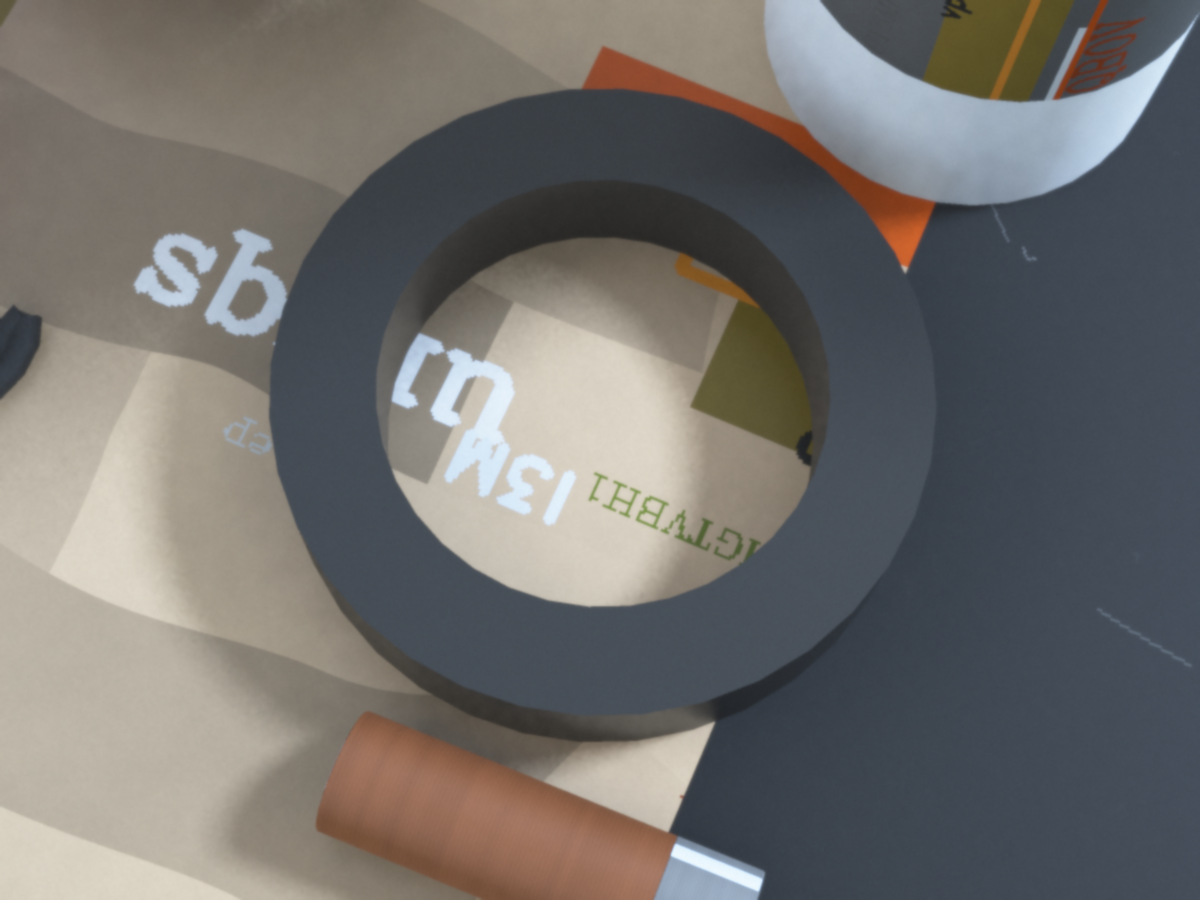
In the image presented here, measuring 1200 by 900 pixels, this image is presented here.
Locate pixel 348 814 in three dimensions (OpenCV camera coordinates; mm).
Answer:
(-40, 58, 315)

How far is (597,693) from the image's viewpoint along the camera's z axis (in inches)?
12.45

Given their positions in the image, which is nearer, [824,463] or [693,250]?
[824,463]

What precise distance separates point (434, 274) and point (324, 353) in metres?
0.027

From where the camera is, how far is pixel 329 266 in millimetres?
339

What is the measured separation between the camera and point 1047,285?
367 mm

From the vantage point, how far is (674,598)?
321 mm

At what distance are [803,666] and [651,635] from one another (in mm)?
31

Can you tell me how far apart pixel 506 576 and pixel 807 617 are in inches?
2.22

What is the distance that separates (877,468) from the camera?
0.329 metres

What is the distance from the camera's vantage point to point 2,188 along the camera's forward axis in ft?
1.208

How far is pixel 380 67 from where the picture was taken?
378mm

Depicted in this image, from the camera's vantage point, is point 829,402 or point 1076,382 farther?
point 1076,382

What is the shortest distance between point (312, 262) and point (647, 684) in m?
0.092

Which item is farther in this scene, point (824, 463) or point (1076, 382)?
point (1076, 382)

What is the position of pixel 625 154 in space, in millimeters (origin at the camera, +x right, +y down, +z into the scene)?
(4, -51, 346)

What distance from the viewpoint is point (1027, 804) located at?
337 millimetres

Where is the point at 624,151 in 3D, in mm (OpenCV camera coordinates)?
(4, -52, 346)

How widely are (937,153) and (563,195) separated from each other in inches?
2.64

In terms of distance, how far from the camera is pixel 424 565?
32.2 centimetres

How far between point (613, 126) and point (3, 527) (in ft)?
0.419
